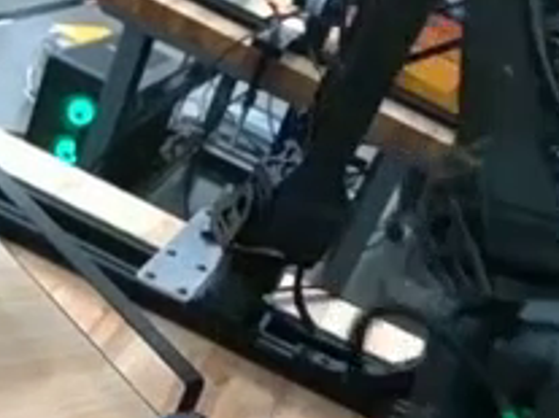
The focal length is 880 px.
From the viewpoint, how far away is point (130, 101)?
6.797 ft

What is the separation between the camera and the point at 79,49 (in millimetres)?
2553

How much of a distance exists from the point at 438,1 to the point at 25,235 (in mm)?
398

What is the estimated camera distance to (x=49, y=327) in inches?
16.34

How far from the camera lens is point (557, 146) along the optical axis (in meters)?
0.481

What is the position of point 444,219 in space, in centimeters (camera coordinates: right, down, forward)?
(8.9, 0.6, 46.9)

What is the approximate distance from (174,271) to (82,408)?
0.399 meters

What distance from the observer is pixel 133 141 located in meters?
2.248

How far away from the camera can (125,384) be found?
1.323 ft

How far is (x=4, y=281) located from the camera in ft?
1.417

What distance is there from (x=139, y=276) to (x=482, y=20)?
0.384 m

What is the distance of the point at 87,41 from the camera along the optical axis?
2.610m

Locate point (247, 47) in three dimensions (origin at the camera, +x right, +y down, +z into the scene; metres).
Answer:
(-0.060, -0.315, 1.783)

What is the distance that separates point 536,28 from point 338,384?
36.2 cm

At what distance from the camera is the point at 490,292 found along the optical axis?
429mm

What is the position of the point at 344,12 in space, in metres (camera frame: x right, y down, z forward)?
(0.047, -0.136, 0.630)

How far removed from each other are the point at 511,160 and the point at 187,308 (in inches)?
14.61

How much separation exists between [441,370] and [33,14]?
420.8 cm
